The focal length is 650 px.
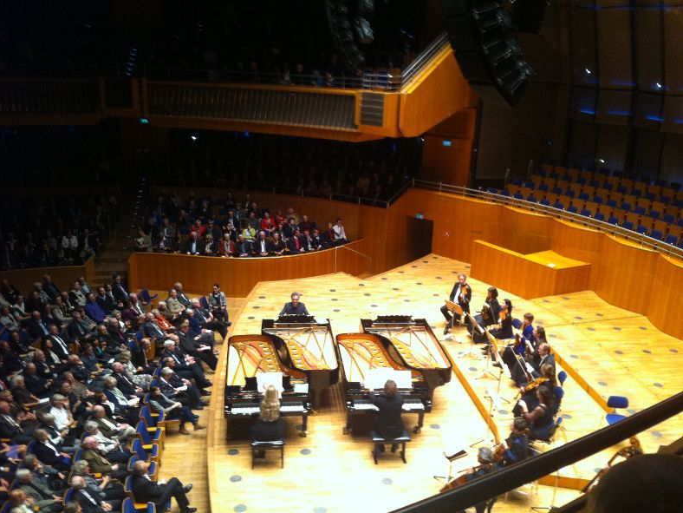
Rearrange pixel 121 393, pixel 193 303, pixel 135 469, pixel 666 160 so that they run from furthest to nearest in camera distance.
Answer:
pixel 666 160
pixel 193 303
pixel 121 393
pixel 135 469

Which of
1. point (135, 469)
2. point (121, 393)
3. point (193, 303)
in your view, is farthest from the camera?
point (193, 303)

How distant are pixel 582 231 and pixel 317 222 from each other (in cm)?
760

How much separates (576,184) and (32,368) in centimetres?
1265

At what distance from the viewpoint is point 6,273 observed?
46.4 feet

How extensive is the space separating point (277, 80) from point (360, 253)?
518 cm

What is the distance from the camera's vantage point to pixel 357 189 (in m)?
18.4

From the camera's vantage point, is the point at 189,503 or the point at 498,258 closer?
the point at 189,503

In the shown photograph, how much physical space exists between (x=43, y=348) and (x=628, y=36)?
15115 mm

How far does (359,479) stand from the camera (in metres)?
7.65

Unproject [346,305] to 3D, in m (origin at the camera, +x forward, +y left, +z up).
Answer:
(12.95, -0.09, -0.98)

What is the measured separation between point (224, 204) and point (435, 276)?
609cm

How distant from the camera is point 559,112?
61.8 ft

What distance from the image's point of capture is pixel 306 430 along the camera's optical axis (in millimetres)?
8554

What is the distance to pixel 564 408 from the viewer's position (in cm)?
895

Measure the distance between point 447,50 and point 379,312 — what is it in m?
7.29

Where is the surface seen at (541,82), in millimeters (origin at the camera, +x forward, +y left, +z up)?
(18535, -5670, 4944)

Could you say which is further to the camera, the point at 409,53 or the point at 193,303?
the point at 409,53

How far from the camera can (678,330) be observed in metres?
11.2

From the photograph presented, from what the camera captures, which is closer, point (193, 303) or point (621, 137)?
point (193, 303)

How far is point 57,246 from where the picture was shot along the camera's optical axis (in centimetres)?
1514

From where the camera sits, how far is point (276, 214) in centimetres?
1716

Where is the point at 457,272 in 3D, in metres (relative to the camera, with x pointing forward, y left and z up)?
(15.78, -2.80, -0.40)
